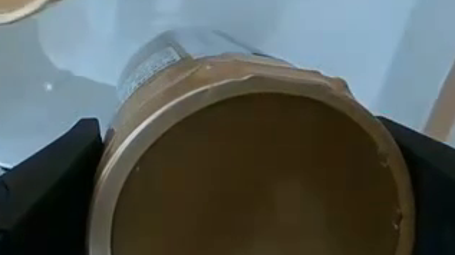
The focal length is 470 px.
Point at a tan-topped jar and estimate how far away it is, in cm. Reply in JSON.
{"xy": [250, 188], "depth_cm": 7.9}
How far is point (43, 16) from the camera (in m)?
0.25
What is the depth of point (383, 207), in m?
0.08
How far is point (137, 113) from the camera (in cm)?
8.1
